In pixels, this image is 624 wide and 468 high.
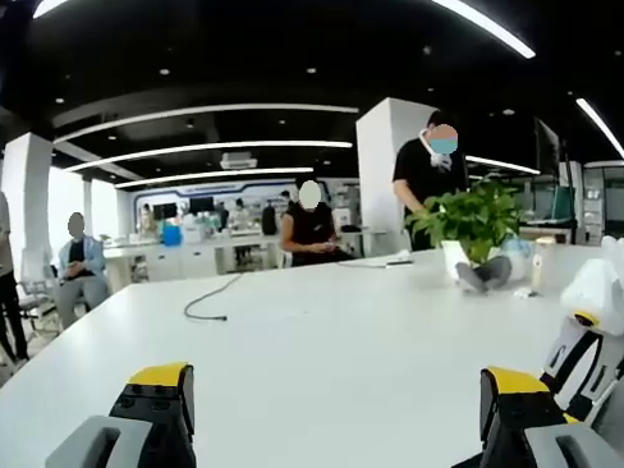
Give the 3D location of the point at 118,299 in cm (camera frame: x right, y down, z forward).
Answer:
(-70.0, 22.8, 76.6)

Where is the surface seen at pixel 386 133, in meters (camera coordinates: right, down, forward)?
(0.927, -1.280, 3.179)

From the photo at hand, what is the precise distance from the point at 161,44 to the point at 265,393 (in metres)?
2.956

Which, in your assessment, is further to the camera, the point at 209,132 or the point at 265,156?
the point at 265,156

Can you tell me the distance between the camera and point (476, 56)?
2.159m

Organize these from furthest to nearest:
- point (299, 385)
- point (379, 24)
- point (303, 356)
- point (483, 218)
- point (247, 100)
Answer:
1. point (247, 100)
2. point (379, 24)
3. point (483, 218)
4. point (303, 356)
5. point (299, 385)

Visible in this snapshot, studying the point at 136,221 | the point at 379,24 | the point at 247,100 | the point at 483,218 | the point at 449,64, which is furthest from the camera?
the point at 136,221

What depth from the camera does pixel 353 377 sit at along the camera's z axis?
34.8 centimetres

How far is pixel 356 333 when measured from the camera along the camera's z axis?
1.644ft

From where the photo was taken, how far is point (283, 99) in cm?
338.7

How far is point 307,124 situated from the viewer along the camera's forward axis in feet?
14.563

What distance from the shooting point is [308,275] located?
103.7 centimetres

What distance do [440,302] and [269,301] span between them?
1.522ft

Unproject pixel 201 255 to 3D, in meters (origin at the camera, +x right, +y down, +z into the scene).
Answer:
(-1.104, 0.205, 2.533)

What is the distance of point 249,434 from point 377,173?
3.552 meters

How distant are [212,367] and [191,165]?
5576 mm

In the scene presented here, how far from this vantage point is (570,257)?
0.766m

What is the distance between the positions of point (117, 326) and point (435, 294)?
0.853 metres

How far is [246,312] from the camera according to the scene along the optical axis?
66.5 cm

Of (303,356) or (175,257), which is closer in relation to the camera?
(303,356)

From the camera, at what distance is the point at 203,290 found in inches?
35.07

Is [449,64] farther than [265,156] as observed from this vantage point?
No

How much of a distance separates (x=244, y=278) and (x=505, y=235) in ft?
3.148
